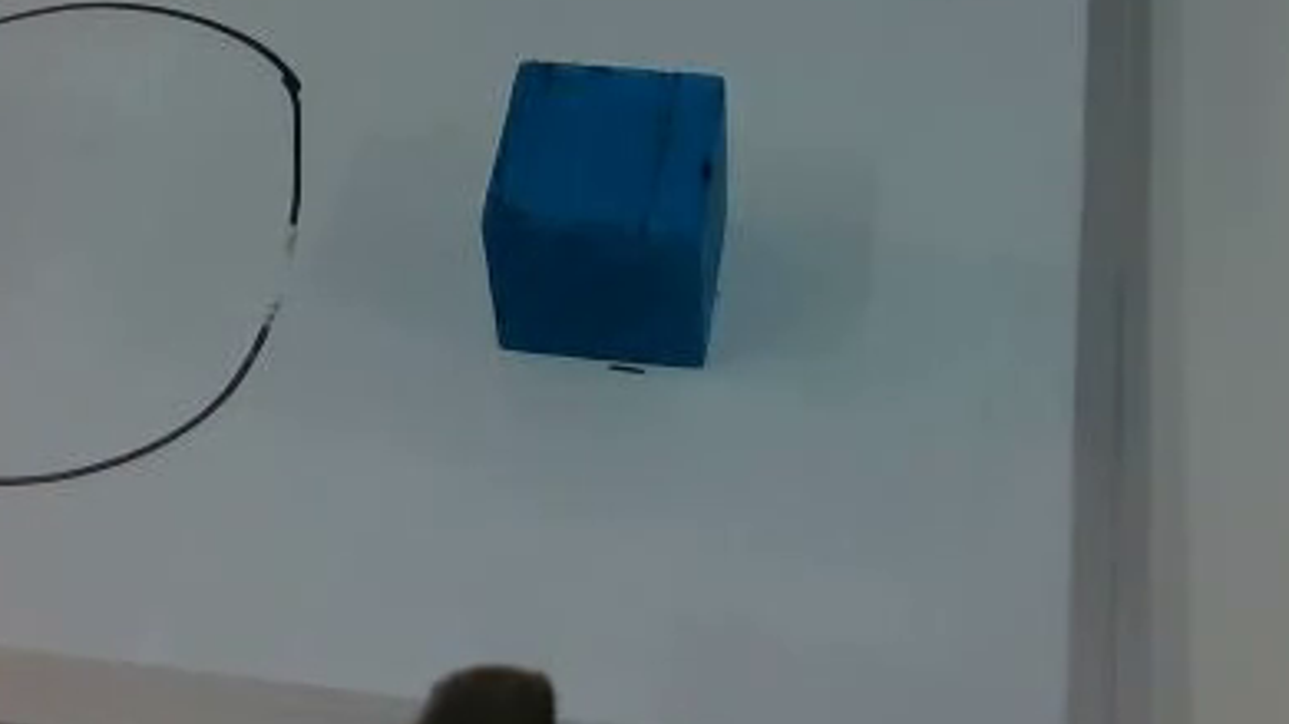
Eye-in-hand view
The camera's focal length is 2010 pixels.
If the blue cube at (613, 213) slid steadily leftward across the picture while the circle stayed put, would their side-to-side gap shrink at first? yes
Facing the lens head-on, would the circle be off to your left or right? right
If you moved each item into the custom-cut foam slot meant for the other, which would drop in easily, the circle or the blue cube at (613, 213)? the blue cube
